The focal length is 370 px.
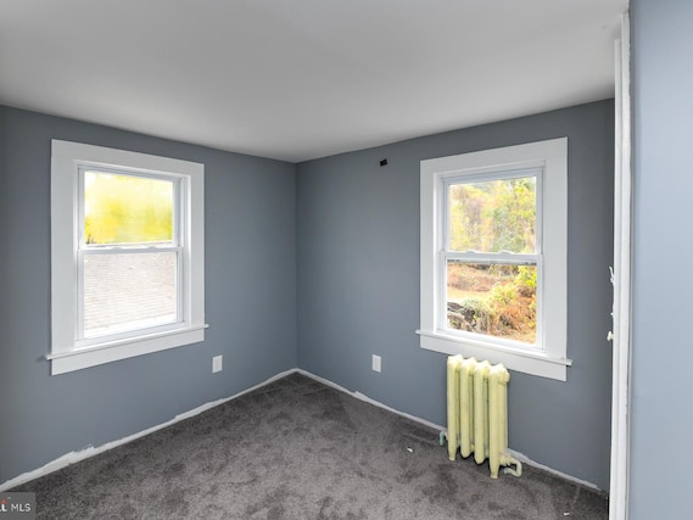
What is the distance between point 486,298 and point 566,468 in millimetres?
1081

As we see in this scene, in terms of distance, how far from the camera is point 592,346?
209 centimetres

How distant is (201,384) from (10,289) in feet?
4.78

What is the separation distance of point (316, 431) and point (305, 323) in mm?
1224

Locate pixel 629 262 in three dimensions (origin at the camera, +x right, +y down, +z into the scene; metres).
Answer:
(0.95, 0.01, 1.25)

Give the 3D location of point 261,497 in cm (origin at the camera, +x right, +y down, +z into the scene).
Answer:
(-47, 131, 201)

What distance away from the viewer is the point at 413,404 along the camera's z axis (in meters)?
2.88

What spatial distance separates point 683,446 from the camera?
1.10 meters

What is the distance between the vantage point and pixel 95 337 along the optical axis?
2449mm

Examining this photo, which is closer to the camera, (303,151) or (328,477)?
(328,477)

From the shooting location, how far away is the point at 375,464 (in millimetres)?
2312

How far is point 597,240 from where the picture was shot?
2064 mm

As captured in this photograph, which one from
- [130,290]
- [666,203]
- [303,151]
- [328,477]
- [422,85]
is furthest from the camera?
[303,151]

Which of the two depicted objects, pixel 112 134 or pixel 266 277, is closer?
pixel 112 134

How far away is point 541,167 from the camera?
2.29m

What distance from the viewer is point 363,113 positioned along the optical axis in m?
2.23

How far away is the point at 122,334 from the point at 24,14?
6.49ft

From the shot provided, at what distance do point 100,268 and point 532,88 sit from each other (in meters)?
2.85

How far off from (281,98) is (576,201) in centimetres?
175

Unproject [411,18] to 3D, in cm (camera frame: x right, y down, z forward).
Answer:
(22, -83, 127)

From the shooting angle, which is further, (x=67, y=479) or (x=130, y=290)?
(x=130, y=290)

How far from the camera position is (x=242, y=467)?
227 centimetres

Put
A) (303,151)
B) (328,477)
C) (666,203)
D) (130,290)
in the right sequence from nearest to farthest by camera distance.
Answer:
(666,203) → (328,477) → (130,290) → (303,151)
